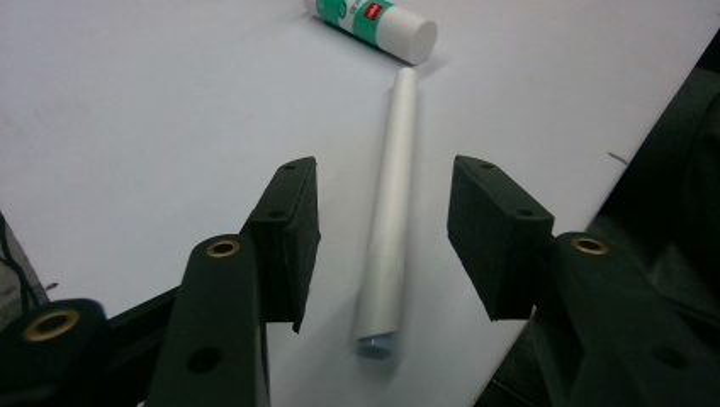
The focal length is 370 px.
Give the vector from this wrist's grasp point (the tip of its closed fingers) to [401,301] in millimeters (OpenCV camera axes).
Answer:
(3, 29, 7)

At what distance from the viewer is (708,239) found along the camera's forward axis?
0.234 metres

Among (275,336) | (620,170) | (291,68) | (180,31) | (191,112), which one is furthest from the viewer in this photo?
(180,31)

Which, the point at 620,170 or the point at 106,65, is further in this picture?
the point at 106,65

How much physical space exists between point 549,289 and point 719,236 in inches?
9.57

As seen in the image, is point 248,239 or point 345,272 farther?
point 345,272

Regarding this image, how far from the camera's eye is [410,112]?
17.6cm

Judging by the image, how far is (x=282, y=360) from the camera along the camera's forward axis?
0.111 m

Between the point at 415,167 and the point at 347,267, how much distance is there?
0.190ft

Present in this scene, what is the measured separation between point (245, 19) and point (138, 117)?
118mm

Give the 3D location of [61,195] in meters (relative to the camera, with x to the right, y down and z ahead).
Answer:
(-0.125, -0.003, 0.154)

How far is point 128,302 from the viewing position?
0.400 feet

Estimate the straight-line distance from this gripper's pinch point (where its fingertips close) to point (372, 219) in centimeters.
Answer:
3.1

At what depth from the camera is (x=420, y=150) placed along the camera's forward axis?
6.71 inches

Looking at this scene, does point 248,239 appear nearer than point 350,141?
Yes

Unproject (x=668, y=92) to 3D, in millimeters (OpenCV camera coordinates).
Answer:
(168, -61, 200)

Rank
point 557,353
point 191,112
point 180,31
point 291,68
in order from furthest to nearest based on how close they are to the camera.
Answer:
point 180,31 → point 291,68 → point 191,112 → point 557,353

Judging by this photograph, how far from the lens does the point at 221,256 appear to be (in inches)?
2.80

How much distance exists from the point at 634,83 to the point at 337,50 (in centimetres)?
17.2

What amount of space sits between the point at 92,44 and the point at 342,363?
264mm

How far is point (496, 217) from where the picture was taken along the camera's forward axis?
80 millimetres

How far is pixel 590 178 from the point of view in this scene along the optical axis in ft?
0.524

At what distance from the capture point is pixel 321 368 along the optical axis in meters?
0.110

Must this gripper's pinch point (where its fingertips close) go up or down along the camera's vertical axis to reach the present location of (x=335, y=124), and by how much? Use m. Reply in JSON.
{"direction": "up", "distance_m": 0.041}

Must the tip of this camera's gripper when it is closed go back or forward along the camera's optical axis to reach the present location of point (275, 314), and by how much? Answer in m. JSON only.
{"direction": "back", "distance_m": 0.029}

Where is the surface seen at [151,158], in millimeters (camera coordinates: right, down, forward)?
(-95, -21, 168)

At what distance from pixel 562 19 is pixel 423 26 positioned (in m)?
0.122
